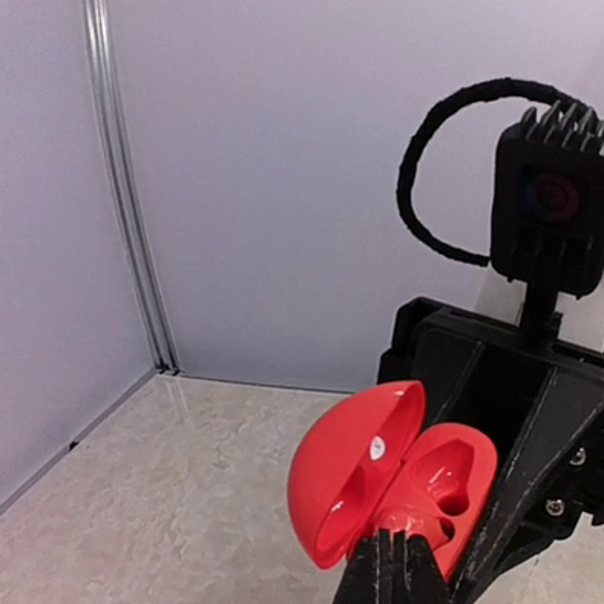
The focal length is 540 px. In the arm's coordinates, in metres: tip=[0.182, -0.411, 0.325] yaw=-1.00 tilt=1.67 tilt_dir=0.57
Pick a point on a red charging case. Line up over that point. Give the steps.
Red charging case: pixel (367, 474)
Where the gripper would land: below the picture
Offset right in the picture: about -0.004 m
Offset up in the picture: about 0.017 m
Picture right, in the arm's axes = (cos(yaw), sin(yaw)) = (cos(-1.00), sin(-1.00)) = (0.540, -0.841)
Picture up, in the arm's axes = (-sin(yaw), cos(yaw)) = (0.841, 0.540)
Move = offset right * picture right + offset up * picture up = -0.004 * (0.540, -0.841) + 0.017 * (0.841, 0.540) = (0.012, 0.013) m
New position = tip + move = (0.182, -0.411) + (0.012, 0.013) = (0.194, -0.398) m
Length of the move = sqrt(0.012^2 + 0.013^2) = 0.018 m
Lined up before the move (within 0.02 m)? 0.018 < 0.02, so yes
